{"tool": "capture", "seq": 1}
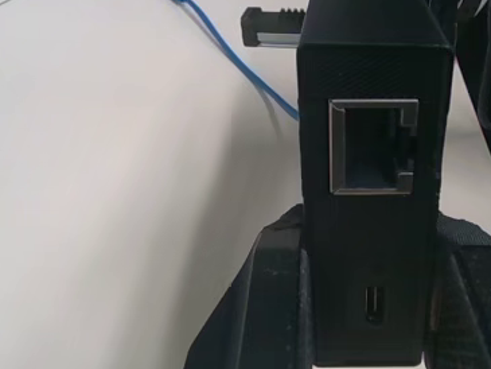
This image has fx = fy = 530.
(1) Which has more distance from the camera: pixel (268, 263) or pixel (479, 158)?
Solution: pixel (479, 158)
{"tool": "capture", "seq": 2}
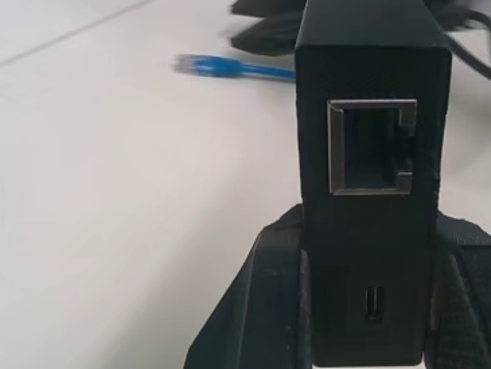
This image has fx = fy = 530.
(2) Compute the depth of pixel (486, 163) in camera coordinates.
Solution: 33.6 cm
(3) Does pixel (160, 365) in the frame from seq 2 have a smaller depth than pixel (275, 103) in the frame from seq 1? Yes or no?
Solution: yes
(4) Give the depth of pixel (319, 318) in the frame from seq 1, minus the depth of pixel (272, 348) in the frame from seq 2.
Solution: 2.2 cm
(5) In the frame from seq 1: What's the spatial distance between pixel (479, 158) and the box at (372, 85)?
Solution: 33.7 cm
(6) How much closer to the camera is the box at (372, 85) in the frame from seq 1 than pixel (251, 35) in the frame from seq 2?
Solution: 28.5 cm
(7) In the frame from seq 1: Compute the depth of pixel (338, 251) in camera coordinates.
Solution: 8.0 cm
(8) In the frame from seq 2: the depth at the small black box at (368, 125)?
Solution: 7.4 cm
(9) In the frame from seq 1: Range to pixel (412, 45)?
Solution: 7.1 cm
